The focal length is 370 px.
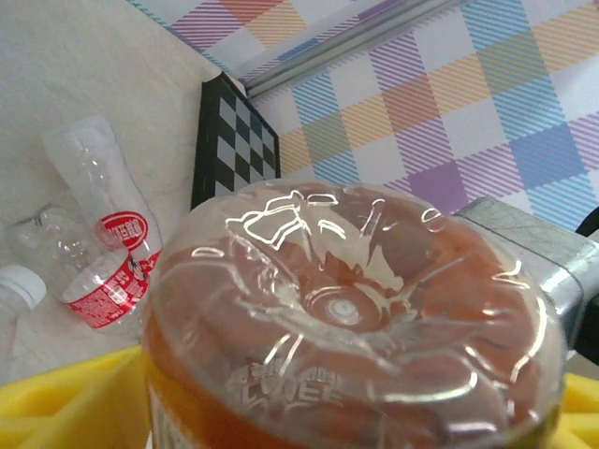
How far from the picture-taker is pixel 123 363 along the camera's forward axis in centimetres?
7.8

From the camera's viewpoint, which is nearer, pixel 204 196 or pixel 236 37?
pixel 204 196

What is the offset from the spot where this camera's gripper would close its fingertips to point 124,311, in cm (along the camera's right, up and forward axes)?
(-13.4, -3.2, 19.6)

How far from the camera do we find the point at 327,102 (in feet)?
2.513

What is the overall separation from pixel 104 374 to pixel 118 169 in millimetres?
284

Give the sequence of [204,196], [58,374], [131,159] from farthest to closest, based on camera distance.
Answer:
[204,196] > [131,159] > [58,374]

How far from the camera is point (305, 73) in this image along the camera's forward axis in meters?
0.767

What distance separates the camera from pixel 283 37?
27.15 inches

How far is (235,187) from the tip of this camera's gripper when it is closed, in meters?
0.447

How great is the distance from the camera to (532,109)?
608 millimetres

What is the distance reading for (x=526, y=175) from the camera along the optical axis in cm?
60.7

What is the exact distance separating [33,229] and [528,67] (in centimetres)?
73.5

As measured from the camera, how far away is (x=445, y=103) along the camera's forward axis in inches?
26.36

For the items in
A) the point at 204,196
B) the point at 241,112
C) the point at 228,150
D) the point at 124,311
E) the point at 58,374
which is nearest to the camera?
the point at 58,374

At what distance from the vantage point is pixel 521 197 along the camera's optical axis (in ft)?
1.997

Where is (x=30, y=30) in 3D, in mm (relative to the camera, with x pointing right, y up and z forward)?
(-250, 185, 345)

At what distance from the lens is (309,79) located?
781mm

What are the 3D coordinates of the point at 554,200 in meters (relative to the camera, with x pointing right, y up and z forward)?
(0.422, 0.041, 0.589)

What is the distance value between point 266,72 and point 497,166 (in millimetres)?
493

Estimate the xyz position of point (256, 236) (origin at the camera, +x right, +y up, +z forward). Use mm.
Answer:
(-8, -2, 83)

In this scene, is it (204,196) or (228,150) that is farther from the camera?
(228,150)

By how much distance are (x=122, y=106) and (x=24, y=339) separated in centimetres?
27.3

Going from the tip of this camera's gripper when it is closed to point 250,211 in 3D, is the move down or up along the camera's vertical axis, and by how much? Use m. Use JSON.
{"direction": "up", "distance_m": 0.039}

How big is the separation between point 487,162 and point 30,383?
2.295ft

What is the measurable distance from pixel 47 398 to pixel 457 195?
682 mm

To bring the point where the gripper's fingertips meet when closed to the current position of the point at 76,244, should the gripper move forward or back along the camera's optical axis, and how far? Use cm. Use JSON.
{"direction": "forward", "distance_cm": 20.6}

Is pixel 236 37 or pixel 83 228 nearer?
pixel 83 228
